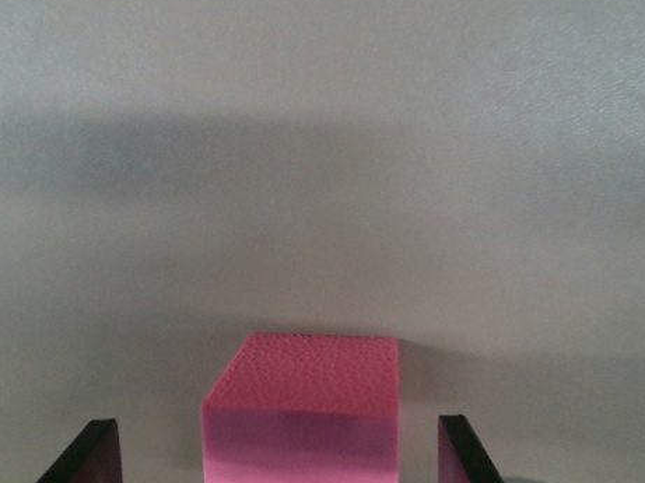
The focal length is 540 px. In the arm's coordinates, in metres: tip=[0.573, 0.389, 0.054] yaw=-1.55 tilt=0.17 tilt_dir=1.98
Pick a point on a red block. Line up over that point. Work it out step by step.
Red block: pixel (305, 443)
Going straight down, the gripper lands at: (281, 424)
Gap right in the picture ≈ 0.008 m
Gap up in the picture ≈ -0.005 m
Picture right, in the arm's axes = (cos(yaw), sin(yaw)) = (cos(-1.55), sin(-1.55)) = (0.021, -1.000)
Picture up, in the arm's axes = (-sin(yaw), cos(yaw)) = (1.000, 0.021)
Move = gap right × picture right + gap up × picture up = 0.008 × (0.021, -1.000) + (-0.005) × (1.000, 0.021) = (-0.005, -0.008) m
Goal = tip + move = (0.573, 0.389) + (-0.005, -0.008) = (0.568, 0.381) m
Length of the move = √((-0.005)² + (-0.008)²) = 0.009 m
Lined up already (within 0.02 m)? 0.009 < 0.02, so yes
